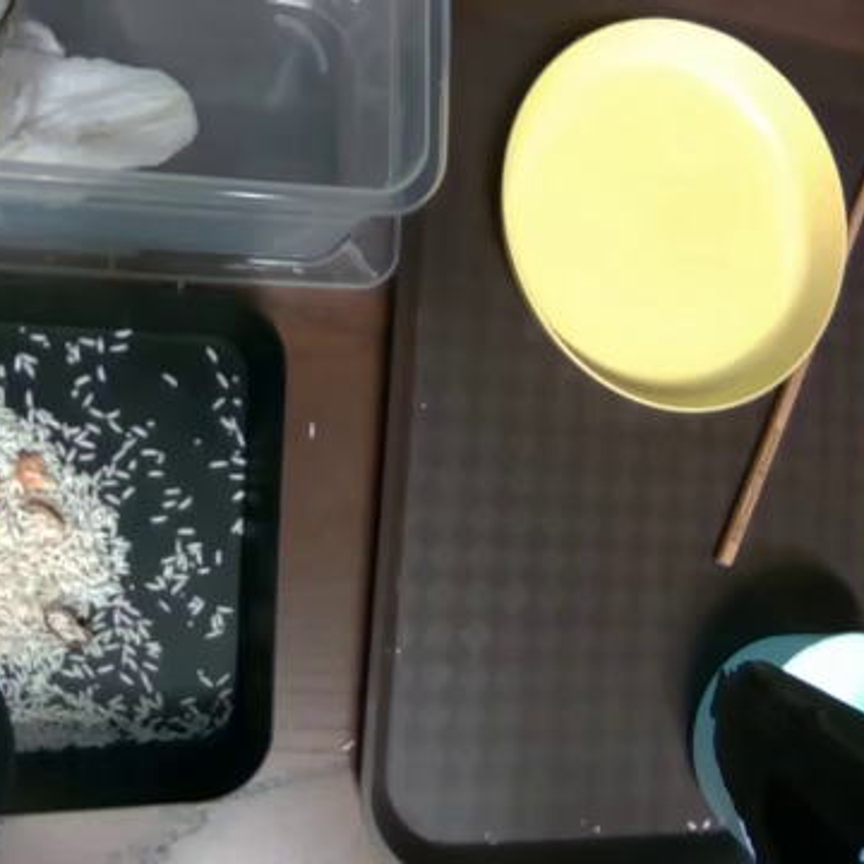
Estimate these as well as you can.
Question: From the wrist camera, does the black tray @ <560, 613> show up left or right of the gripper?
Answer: right

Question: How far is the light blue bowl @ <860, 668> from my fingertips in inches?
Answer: 15 in

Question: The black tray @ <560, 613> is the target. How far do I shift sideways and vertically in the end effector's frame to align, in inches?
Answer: 4 in right, then 6 in down

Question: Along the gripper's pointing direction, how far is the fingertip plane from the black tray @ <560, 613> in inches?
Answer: 9 in

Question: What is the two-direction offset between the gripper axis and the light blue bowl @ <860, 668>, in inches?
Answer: 10 in right, then 8 in down

